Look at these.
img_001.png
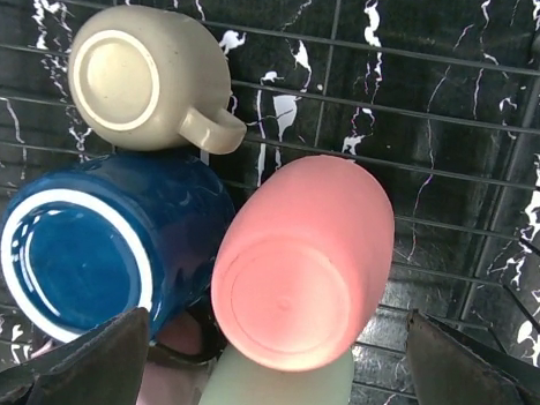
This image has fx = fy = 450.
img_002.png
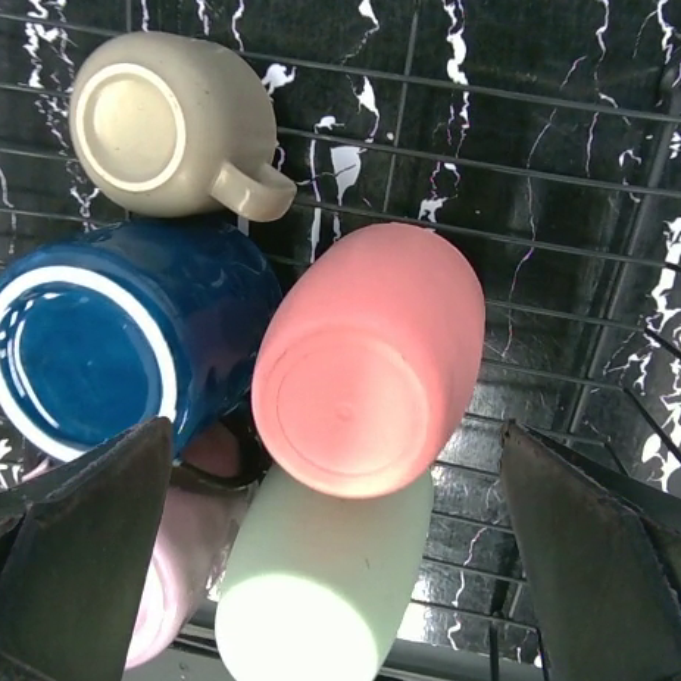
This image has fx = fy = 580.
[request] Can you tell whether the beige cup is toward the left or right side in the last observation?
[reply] Left.
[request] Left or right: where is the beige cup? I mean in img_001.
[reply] Left.
